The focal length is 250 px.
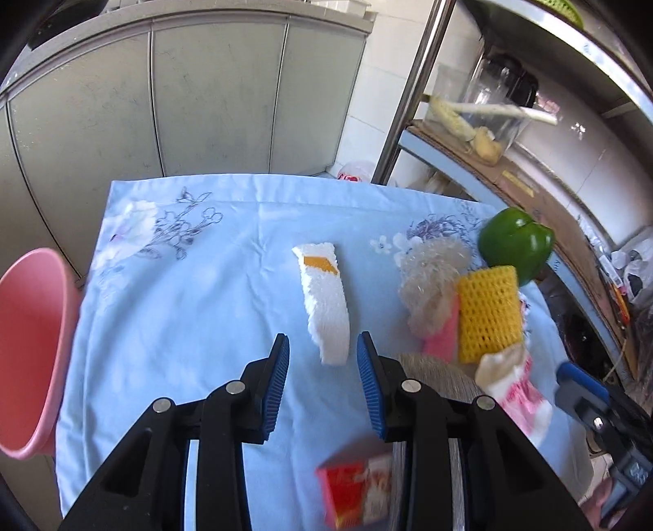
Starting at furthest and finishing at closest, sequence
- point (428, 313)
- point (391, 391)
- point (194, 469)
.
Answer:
point (428, 313) > point (194, 469) > point (391, 391)

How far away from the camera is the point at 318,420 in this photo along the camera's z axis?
0.140 metres

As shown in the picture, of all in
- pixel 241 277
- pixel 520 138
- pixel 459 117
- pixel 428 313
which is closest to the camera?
pixel 428 313

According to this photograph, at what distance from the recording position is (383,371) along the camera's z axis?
88 millimetres

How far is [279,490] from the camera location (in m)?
0.107

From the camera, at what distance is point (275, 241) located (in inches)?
8.41

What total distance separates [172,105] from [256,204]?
54.3 centimetres

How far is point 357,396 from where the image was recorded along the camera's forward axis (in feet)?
0.503

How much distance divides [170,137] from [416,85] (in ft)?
2.031

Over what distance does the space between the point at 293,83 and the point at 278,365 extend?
87.8 centimetres

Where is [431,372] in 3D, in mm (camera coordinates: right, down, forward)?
(64, 57, 134)

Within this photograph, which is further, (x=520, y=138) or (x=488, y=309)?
(x=520, y=138)

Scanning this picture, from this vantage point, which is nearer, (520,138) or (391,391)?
(391,391)

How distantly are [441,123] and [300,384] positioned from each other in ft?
1.858

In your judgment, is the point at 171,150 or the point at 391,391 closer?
the point at 391,391

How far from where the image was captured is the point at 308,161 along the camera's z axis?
1006 millimetres

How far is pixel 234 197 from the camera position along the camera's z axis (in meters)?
0.229

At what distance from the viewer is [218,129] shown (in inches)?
24.11

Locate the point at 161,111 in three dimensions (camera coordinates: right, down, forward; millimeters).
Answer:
(-416, -425, 440)

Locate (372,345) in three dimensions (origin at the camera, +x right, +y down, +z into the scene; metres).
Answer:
(0.021, 0.030, 0.106)

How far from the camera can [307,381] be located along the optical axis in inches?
6.03

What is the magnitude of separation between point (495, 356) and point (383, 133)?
0.968 meters

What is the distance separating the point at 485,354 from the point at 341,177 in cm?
90.0
